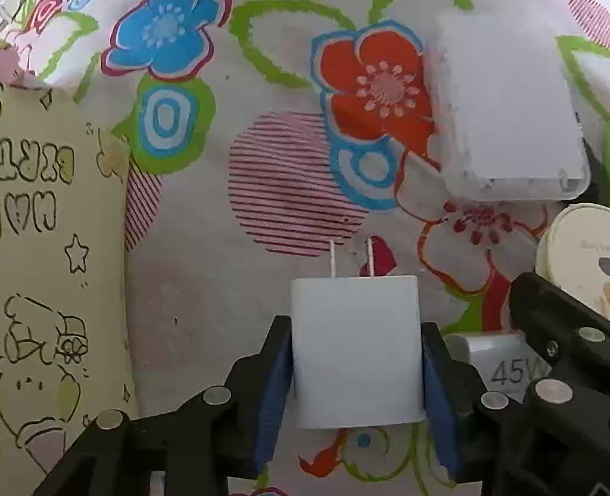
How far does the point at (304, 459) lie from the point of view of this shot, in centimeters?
12.8 cm.

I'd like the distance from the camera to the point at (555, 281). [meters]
0.095 m.

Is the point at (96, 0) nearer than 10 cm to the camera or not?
No.

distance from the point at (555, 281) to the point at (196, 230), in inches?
5.2 in.

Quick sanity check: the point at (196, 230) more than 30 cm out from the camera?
No.

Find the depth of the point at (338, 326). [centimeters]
10.3 cm.

